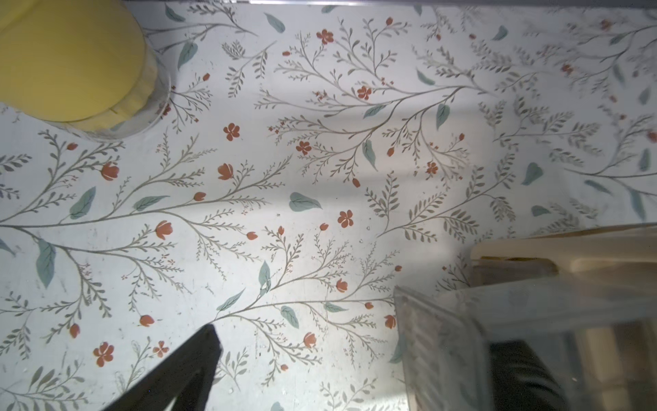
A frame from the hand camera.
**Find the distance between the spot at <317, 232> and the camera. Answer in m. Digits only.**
0.226

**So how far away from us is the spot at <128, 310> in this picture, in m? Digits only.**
0.201

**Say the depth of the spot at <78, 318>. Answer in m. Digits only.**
0.196

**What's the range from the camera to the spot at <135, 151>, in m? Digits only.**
0.222

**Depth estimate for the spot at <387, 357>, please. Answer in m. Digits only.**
0.214

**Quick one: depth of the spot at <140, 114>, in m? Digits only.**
0.204

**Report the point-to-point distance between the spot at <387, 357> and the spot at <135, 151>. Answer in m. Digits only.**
0.301

